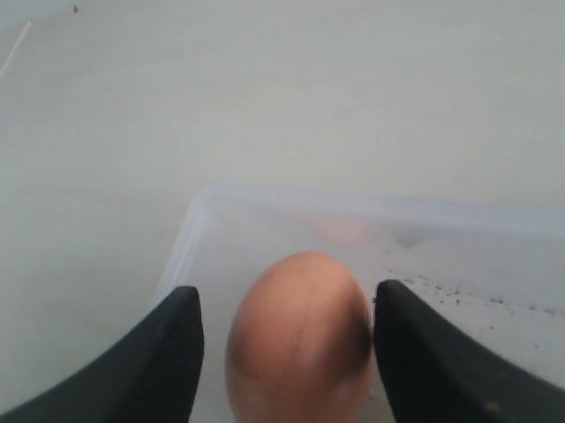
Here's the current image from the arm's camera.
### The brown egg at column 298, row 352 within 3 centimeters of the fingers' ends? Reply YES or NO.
YES.

